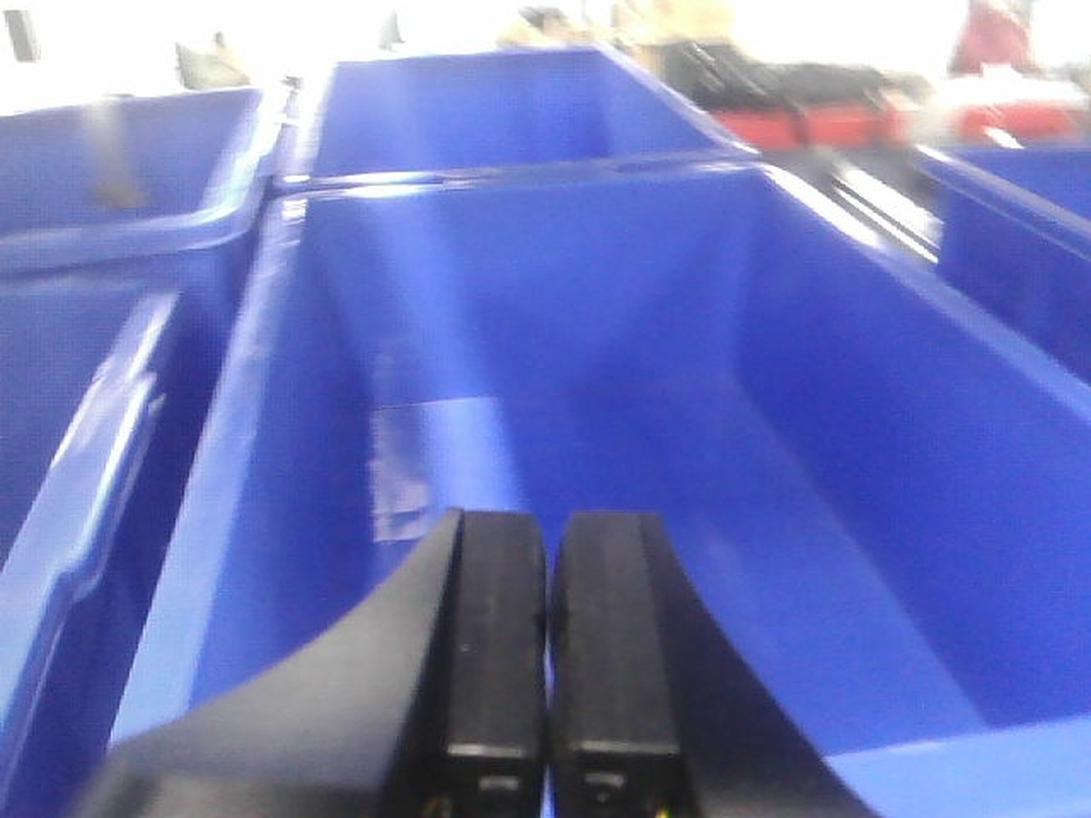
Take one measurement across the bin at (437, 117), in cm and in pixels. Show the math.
Real span: about 35.1 cm
Endpoints: (296, 128), (682, 99)
Span in the image = sqrt((682 - 296)^2 + (128 - 99)^2) = 387 px
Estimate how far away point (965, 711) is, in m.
0.401
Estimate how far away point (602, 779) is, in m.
0.075
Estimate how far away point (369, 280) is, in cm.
59.5
